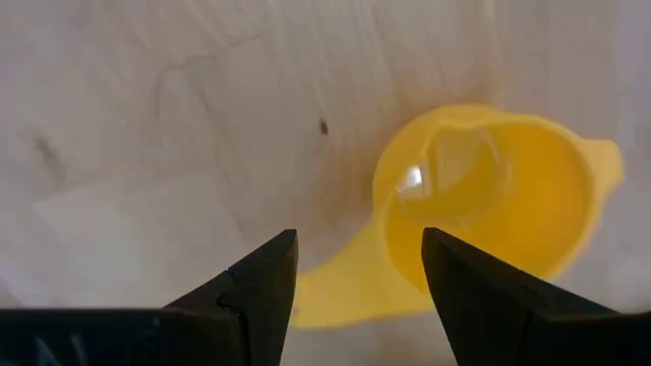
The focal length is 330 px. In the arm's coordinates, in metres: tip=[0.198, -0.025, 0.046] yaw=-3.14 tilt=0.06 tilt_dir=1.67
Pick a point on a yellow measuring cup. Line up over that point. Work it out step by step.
Yellow measuring cup: pixel (488, 193)
Going straight down, the gripper lands at: (349, 181)
Gap right in the picture ~ 0.064 m
Gap up in the picture ~ -0.004 m
Picture right, in the arm's axes = (cos(yaw), sin(yaw)) = (cos(-3.14), sin(-3.14)) = (-1.000, -0.002)
Picture up, in the arm's axes = (-sin(yaw), cos(yaw)) = (0.002, -1.000)
Move = gap right * picture right + gap up * picture up = 0.064 * (-1.000, -0.002) + (-0.004) * (0.002, -1.000) = (-0.064, 0.004) m
Target = tip + move = (0.198, -0.025) + (-0.064, 0.004) = (0.134, -0.021) m
Length of the move = sqrt((-0.064)**2 + 0.004**2) = 0.064 m
Lined up already (within 0.02 m)? 0.064 >= 0.02, so no
